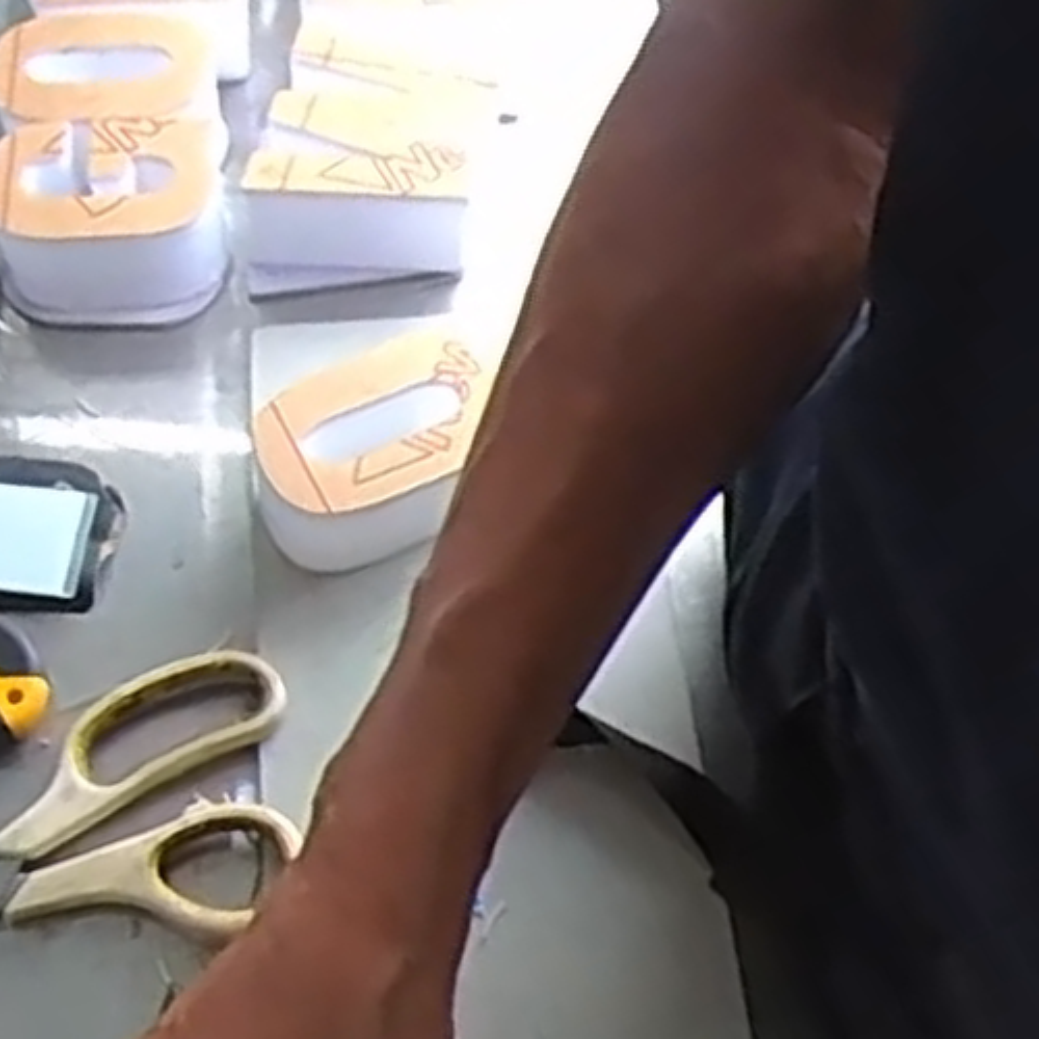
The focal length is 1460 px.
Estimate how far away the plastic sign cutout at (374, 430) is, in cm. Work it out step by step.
Opposite edges: (354, 321), (354, 570)
Actual size ≈ 8.4 cm
Apparent size = 570 − 321 = 249 px
Depth = focal length × actual size ÷ apparent size = 1460 × 8.4 ÷ 249 = 49.3 cm
